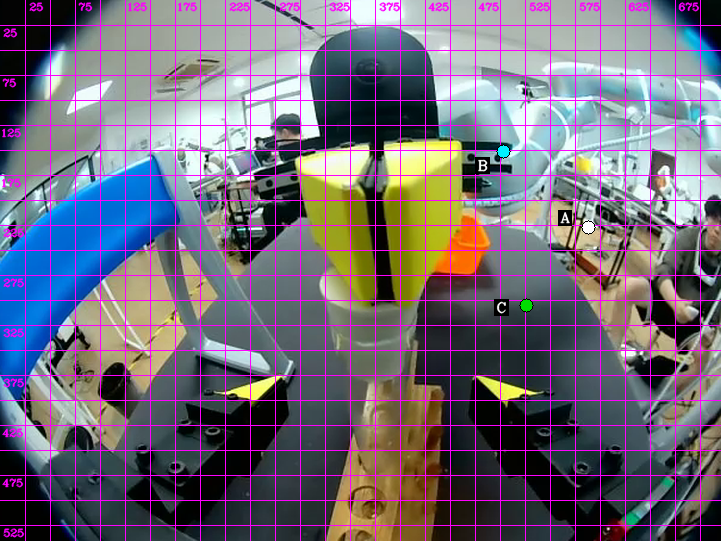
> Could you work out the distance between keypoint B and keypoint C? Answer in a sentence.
Keypoint B and keypoint C are 321 millimeters apart.
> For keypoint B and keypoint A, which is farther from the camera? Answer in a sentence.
From the camera's viewpoint, the farther of keypoint B and keypoint A is keypoint A.
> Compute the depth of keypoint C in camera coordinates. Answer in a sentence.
The distance between the lens and keypoint C is 343 millimeters.
